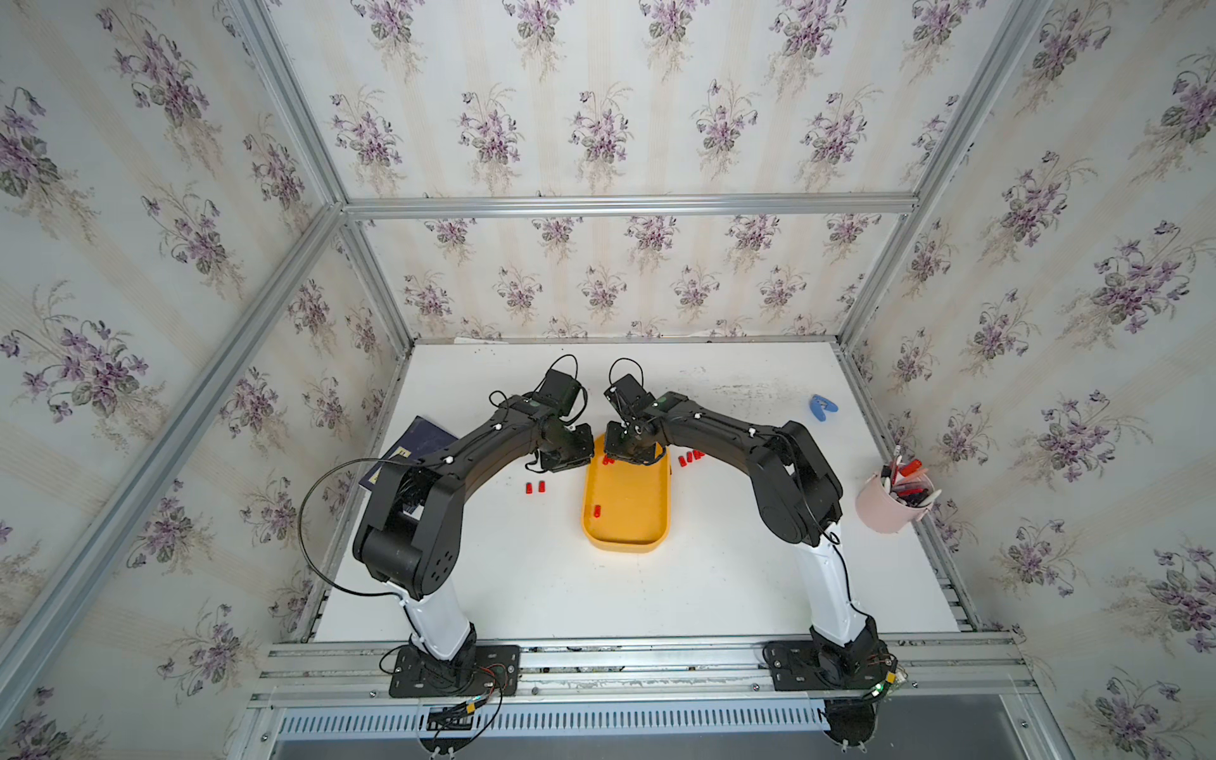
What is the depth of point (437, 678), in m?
0.679
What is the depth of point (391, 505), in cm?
48.2
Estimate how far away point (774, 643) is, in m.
0.766
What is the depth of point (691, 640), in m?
0.776
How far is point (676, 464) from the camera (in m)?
0.984
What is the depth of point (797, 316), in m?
1.238
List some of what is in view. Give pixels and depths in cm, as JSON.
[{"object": "aluminium mounting rail", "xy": [945, 667], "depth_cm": 76.6}, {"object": "blue plastic clip", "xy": [818, 405], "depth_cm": 108.4}]
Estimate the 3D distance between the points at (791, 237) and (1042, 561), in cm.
75.0
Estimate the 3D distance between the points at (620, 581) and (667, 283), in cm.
69.2
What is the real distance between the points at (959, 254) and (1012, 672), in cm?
74.1
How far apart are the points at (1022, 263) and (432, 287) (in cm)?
119.3
